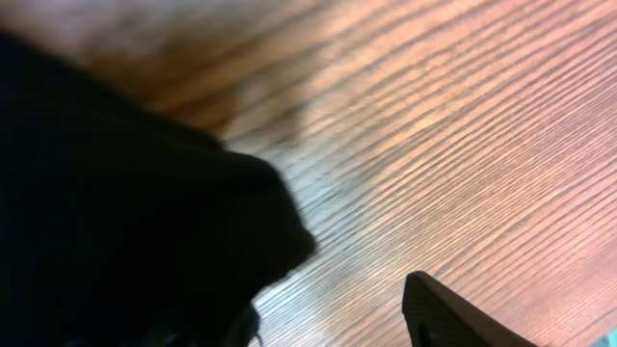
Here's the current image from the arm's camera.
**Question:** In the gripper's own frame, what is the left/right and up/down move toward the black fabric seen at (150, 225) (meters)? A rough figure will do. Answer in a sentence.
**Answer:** In the plane perpendicular to the gripper's axis, the tool must move to align with the black fabric by 0.06 m to the left and 0.00 m up.

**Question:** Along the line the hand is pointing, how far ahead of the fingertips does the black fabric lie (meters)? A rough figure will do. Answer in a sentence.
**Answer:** Projected onto the approach axis, the distance from the fingertips to the black fabric comes to 0.03 m.

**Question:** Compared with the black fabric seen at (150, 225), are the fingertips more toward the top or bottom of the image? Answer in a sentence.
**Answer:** The fingertips are closer to the bottom edge than the black fabric seen at (150, 225).

